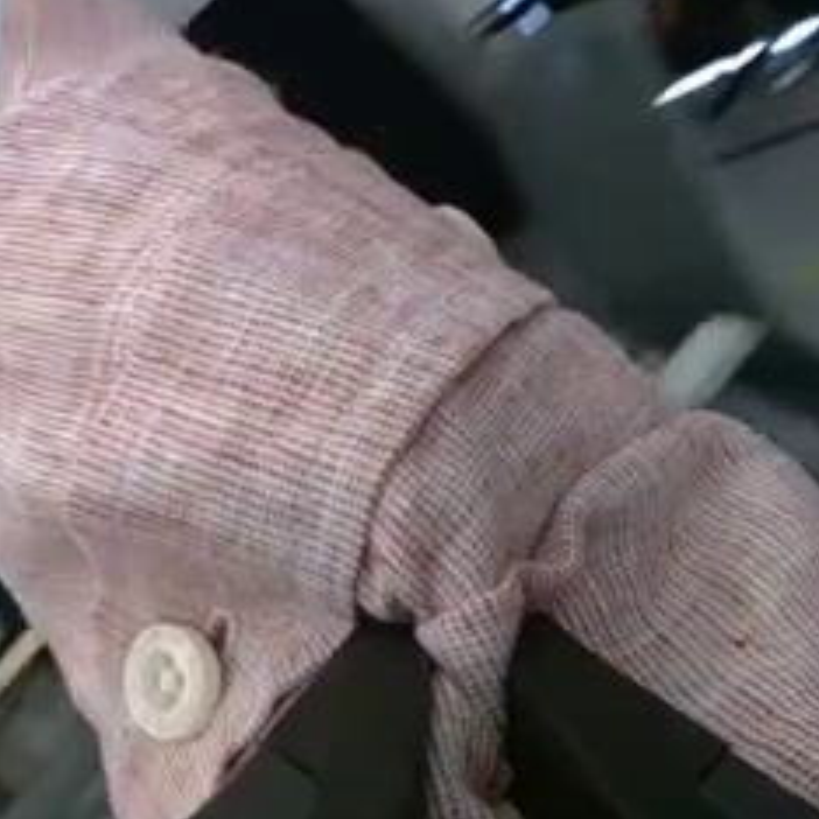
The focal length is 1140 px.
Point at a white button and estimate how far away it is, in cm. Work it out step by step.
Position in the image: (162, 677)
Edges: (173, 624), (173, 740)
Span in pixels = 740 − 624 = 116 px
True span ≈ 1.1 cm
Distance from the camera = focal length × true span / span in pixels = 1140 × 1.1 / 116 = 10.8 cm
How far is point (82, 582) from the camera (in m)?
0.114
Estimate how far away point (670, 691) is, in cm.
9.4
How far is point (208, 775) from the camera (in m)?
0.102
